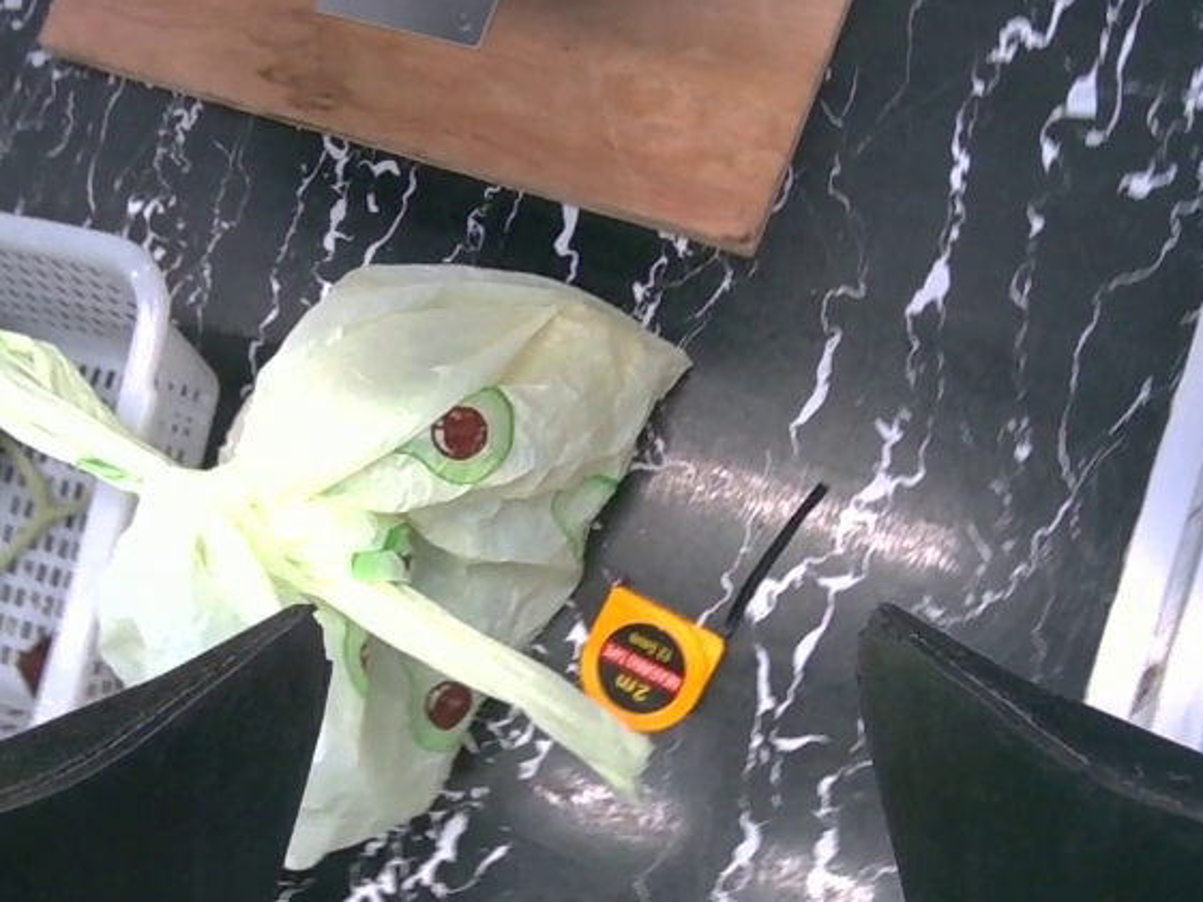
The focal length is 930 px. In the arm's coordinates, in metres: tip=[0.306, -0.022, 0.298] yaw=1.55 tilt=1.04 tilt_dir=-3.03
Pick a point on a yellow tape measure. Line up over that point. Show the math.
Yellow tape measure: pixel (655, 654)
Spot straight below the gripper: (727, 635)
Offset right in the image ≈ -0.031 m
Offset up in the image ≈ -0.009 m
Image right, in the arm's axes = (cos(yaw), sin(yaw)) = (cos(1.55), sin(1.55)) = (0.021, 1.000)
Image up, in the arm's axes = (-sin(yaw), cos(yaw)) = (-1.000, 0.021)
Move = offset right × image right + offset up × image up = -0.031 × (0.021, 1.000) + (-0.009) × (-1.000, 0.021) = (0.008, -0.031) m
Target = tip + move = (0.306, -0.022) + (0.008, -0.031) = (0.314, -0.053) m
Length of the move = √(0.008² + (-0.031)²) = 0.032 m
Already lined up (within 0.02 m)? 0.032 ≥ 0.02, so no
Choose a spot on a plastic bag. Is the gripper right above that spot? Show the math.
Plastic bag: pixel (395, 504)
Spot straight below the gripper: (727, 635)
Offset right in the image ≈ -0.111 m
Offset up in the image ≈ 0.048 m
Image right, in the arm's axes = (cos(yaw), sin(yaw)) = (cos(1.55), sin(1.55)) = (0.021, 1.000)
Image up, in the arm's axes = (-sin(yaw), cos(yaw)) = (-1.000, 0.021)
Move = offset right × image right + offset up × image up = -0.111 × (0.021, 1.000) + 0.048 × (-1.000, 0.021) = (-0.050, -0.110) m
Target = tip + move = (0.306, -0.022) + (-0.050, -0.110) = (0.256, -0.132) m
Length of the move = √((-0.050)² + (-0.110)²) = 0.121 m
Lined up (within 0.02 m)? 0.121 ≥ 0.02, so no
